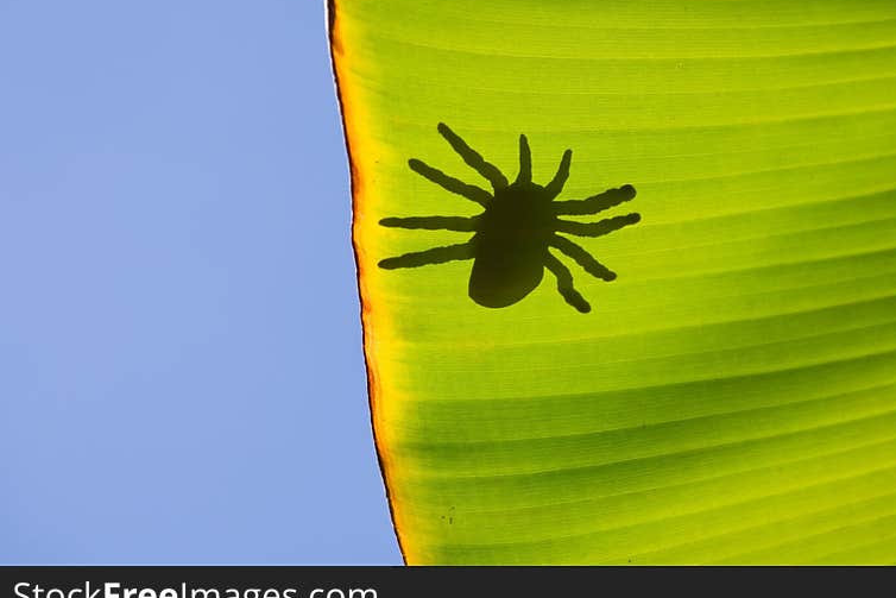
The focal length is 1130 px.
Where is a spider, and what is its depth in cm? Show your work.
Pixel: (513, 230)
Endpoints: (383, 218), (635, 222)
Apparent size = sqrt((635 - 383)^2 + (222 - 218)^2) = 252 px
Real size: about 10.0 cm
Distance from the camera = focal length * real size / apparent size = 1130 * 10.0 / 252 = 44.8 cm
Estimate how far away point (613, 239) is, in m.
0.427
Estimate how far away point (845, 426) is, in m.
0.427
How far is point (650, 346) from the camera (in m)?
0.428
